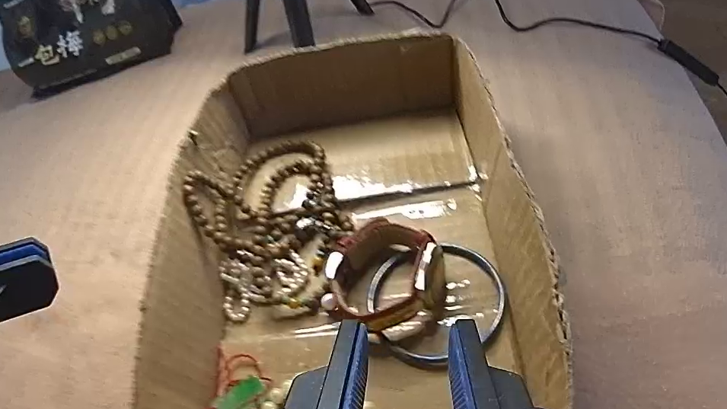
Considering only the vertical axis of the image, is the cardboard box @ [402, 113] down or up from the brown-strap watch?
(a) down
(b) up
(b) up
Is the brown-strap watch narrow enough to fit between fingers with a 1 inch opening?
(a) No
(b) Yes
(a) No
